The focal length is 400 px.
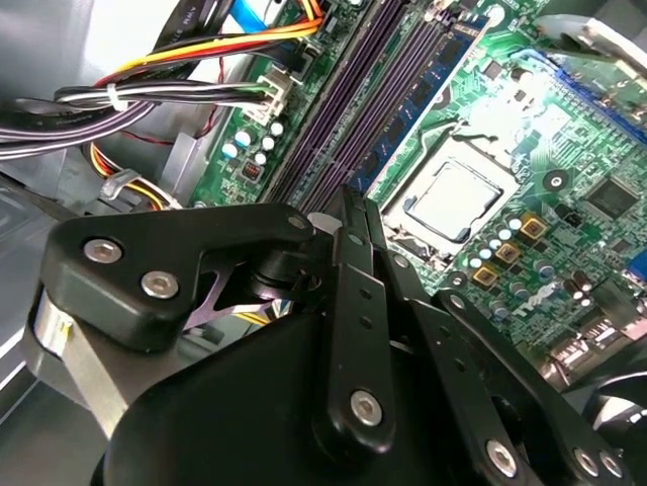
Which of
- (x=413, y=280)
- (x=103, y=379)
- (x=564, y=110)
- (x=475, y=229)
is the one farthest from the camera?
(x=475, y=229)

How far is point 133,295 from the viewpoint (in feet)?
0.223

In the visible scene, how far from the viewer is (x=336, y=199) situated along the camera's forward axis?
162 mm

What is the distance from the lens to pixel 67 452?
0.671 feet

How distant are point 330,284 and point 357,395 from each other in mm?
34

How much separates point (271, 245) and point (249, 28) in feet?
0.303

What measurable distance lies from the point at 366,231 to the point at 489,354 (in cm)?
5.5

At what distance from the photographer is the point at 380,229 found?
0.146 m

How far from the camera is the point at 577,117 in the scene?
186mm

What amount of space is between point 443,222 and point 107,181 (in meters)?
0.172

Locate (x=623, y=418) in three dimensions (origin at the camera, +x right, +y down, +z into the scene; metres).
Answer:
(0.136, 0.080, 0.178)

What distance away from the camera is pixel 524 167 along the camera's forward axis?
0.200m

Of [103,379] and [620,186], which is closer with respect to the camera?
[103,379]

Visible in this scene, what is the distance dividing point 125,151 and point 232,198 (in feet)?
0.231

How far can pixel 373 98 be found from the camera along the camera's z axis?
0.619 feet

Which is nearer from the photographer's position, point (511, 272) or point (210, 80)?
point (210, 80)

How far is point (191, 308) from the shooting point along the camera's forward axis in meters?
0.073

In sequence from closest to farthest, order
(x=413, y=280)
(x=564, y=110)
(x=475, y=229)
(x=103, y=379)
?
(x=103, y=379) → (x=413, y=280) → (x=564, y=110) → (x=475, y=229)

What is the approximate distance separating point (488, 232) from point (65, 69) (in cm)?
24.8

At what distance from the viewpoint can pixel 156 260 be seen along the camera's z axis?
0.077 m

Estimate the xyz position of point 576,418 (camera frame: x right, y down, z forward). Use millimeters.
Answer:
(58, 41, 91)

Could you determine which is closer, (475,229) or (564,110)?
(564,110)

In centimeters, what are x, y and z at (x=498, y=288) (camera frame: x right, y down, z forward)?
(10.5, 2.8, 23.7)
